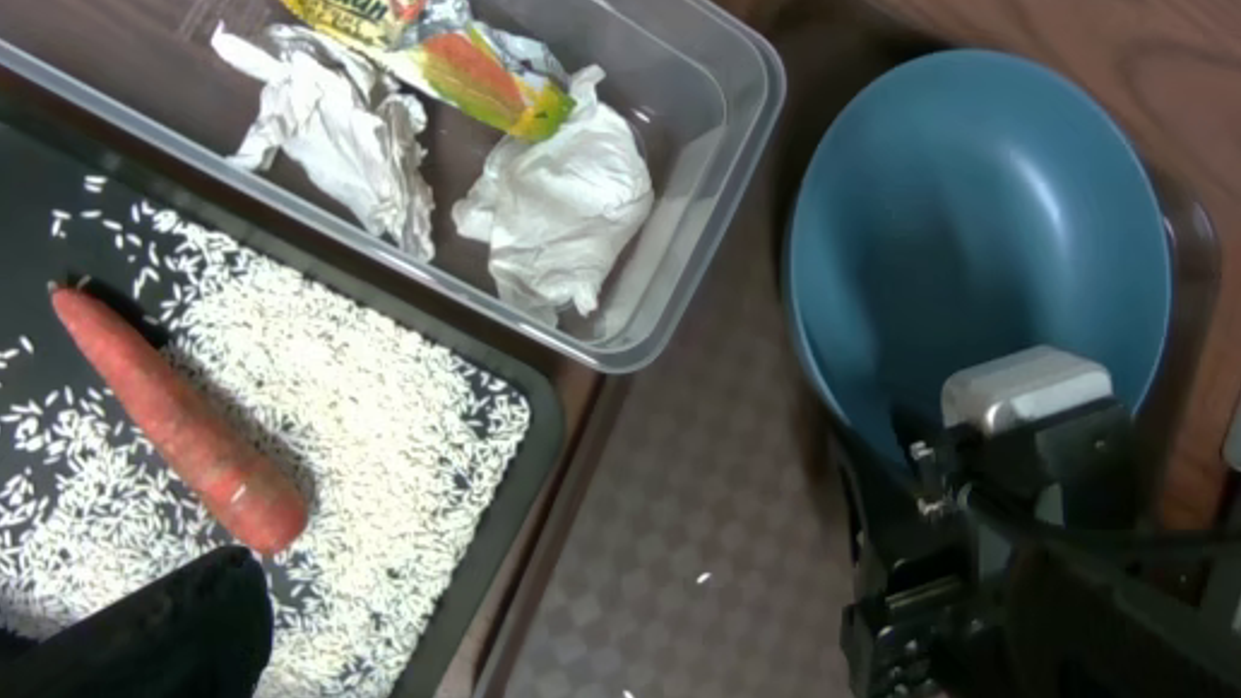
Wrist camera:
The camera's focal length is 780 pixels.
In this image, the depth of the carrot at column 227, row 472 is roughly 29.2 centimetres.
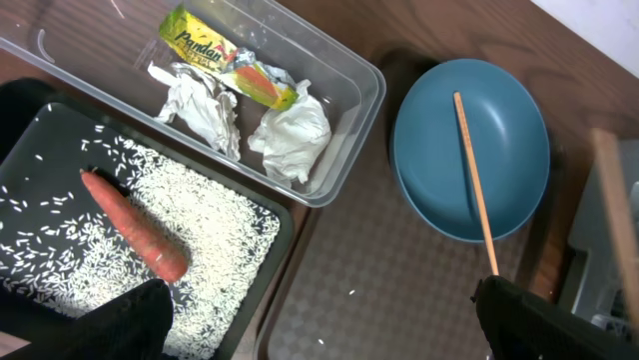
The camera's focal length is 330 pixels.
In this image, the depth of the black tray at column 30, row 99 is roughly 28.0 centimetres.
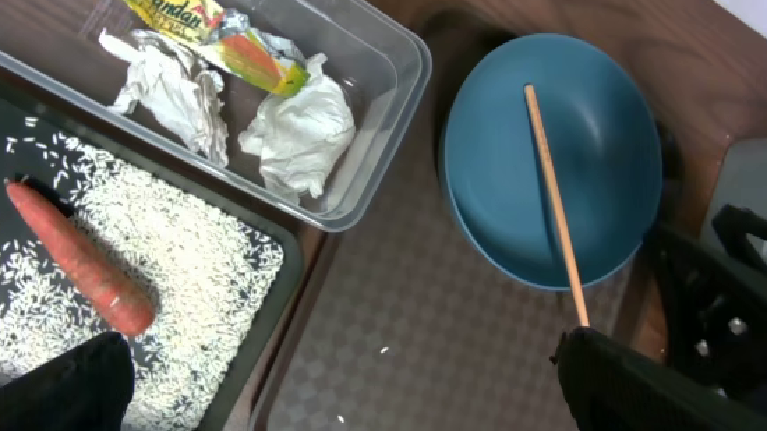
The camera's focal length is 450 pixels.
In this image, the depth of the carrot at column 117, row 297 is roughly 29.3 centimetres.
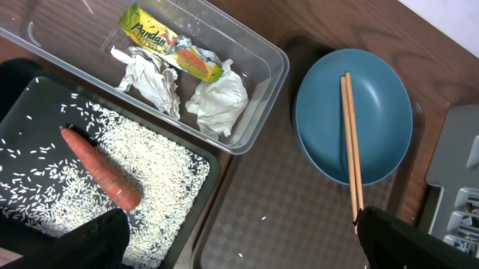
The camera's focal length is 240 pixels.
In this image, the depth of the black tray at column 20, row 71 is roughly 27.3 centimetres.
